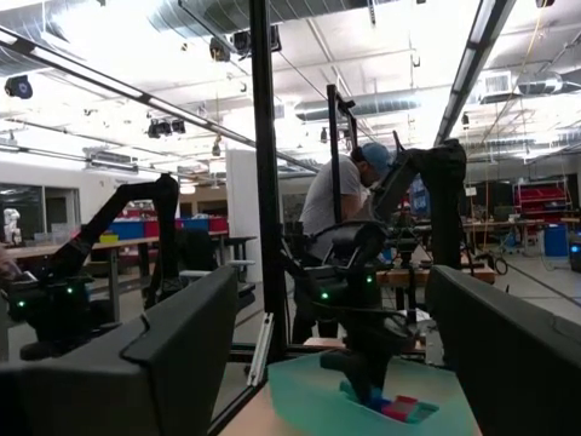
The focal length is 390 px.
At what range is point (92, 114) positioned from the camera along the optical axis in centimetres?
553.4

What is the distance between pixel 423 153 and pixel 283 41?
3.68 m

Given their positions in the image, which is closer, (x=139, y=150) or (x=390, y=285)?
(x=390, y=285)

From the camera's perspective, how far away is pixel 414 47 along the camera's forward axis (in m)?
4.18

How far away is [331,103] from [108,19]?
76.16 inches

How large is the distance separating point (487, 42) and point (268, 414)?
9.610ft

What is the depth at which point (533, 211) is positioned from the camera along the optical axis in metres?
5.73

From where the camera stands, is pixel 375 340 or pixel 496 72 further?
pixel 496 72

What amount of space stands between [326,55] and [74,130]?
3.63m

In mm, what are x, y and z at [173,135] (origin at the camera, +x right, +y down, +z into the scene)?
(-1693, -1207, 5755)

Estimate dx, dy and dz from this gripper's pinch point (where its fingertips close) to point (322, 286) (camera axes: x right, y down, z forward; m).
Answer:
(0.035, 0.084, 0.479)

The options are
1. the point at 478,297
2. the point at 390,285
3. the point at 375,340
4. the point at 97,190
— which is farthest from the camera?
the point at 97,190

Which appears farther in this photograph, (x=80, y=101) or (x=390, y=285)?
(x=80, y=101)

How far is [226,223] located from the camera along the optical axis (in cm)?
591.8

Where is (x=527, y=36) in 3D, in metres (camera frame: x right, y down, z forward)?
(2.456, -1.877, 3.962)

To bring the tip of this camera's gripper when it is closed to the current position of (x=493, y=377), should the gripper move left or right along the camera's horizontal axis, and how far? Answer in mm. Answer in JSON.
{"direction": "right", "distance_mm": 27}

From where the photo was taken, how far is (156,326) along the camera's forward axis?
70 millimetres

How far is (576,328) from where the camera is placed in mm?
67

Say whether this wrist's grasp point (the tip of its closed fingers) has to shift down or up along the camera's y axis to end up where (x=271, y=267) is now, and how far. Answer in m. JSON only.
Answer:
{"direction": "down", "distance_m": 0.083}

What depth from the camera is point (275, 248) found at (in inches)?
32.04

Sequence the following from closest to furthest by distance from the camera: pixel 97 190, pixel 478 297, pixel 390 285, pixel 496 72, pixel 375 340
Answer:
pixel 478 297
pixel 375 340
pixel 390 285
pixel 496 72
pixel 97 190

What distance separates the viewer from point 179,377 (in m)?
0.07

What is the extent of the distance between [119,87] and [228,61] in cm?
99.6

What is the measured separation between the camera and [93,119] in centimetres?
554.0

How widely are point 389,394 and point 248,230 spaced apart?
214.58 inches

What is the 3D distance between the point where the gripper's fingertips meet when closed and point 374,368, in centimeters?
52.1

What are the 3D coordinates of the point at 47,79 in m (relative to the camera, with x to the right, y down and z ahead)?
(-2.837, -1.623, 4.638)
